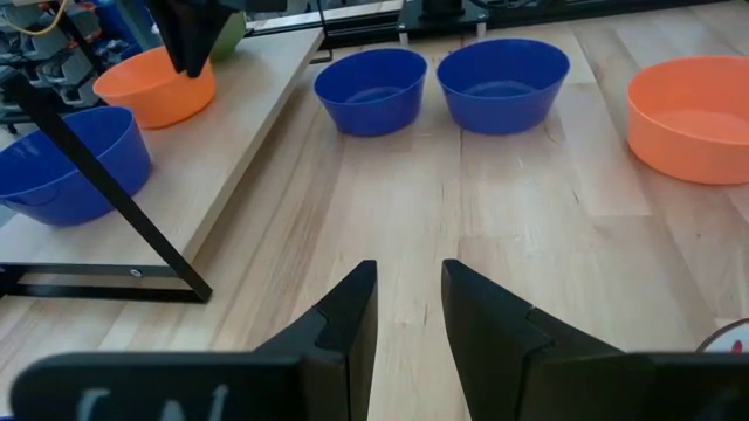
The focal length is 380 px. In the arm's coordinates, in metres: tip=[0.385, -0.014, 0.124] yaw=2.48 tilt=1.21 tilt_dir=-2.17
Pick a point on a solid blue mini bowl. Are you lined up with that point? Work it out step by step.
Solid blue mini bowl: pixel (48, 191)
Spot straight below the gripper: below the picture
Gap right in the picture: about -0.257 m
Gap up in the picture: about 0.147 m
Picture right, in the arm's axes = (cos(yaw), sin(yaw)) = (cos(2.48), sin(2.48)) = (-0.789, 0.614)
Picture up, in the arm's axes = (-sin(yaw), cos(yaw)) = (-0.614, -0.789)
Move = gap right * picture right + gap up * picture up = -0.257 * (-0.789, 0.614) + 0.147 * (-0.614, -0.789) = (0.113, -0.274) m
Target = tip + move = (0.385, -0.014) + (0.113, -0.274) = (0.498, -0.288) m
Distance to move = sqrt(0.113^2 + (-0.274)^2) = 0.296 m
Lined up (within 0.02 m)? 0.296 >= 0.02, so no
